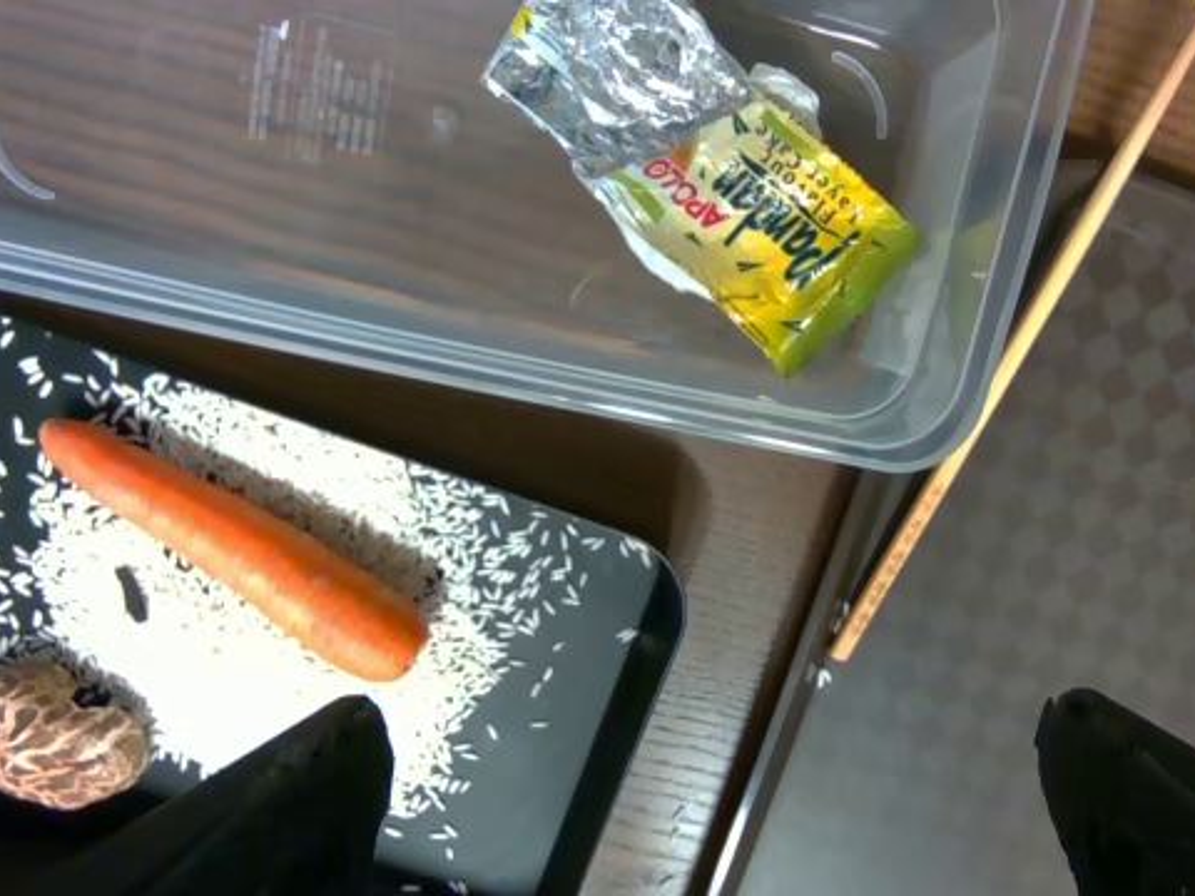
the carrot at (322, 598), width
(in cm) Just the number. 2.6
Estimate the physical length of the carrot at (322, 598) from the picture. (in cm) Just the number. 13.8
